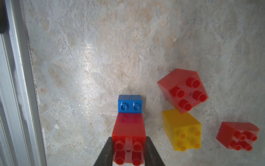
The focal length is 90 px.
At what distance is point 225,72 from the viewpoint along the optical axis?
0.127m

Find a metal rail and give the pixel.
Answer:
[17,100]

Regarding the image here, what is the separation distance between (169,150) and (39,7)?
265 mm

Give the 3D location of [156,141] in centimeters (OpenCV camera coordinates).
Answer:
(4.7, 8.5, 15.7)

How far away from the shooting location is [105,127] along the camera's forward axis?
15.0 centimetres

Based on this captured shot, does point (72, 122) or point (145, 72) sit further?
point (72, 122)

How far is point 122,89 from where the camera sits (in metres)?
0.133

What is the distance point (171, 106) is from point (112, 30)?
0.129m

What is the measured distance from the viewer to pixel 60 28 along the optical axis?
0.114 m

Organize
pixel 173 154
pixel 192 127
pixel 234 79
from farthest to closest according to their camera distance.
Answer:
1. pixel 173 154
2. pixel 234 79
3. pixel 192 127

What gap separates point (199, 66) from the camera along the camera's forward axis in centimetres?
12.5

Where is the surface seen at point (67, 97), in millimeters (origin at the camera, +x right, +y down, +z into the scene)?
(-91, 14, 137)

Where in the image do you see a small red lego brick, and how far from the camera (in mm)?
(129,129), 92 mm

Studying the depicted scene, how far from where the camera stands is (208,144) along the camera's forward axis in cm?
16.0

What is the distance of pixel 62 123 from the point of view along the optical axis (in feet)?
0.486

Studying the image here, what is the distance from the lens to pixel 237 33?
114 mm

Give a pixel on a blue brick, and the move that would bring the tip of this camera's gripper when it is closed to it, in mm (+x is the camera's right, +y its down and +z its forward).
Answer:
(130, 105), offset (1, -29, 24)

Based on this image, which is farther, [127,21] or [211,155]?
[211,155]

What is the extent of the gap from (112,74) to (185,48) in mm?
100

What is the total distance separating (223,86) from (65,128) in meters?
0.248
